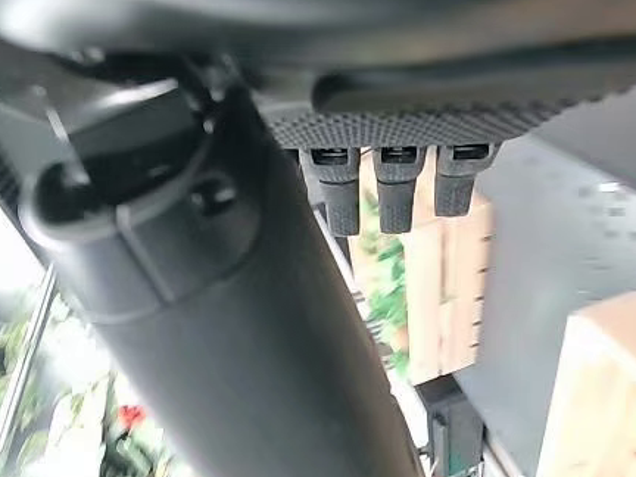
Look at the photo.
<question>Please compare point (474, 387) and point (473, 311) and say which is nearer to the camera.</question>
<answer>Point (473, 311)</answer>
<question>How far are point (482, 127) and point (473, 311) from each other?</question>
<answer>About 75.0 centimetres</answer>
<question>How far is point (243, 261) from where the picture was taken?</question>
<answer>About 5.3 centimetres</answer>
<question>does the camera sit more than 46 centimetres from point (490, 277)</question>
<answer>Yes</answer>
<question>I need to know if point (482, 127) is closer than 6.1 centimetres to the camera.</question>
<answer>No</answer>
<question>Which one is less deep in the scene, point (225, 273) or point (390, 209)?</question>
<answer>Point (225, 273)</answer>
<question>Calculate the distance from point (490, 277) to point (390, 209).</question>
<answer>About 62.4 centimetres</answer>
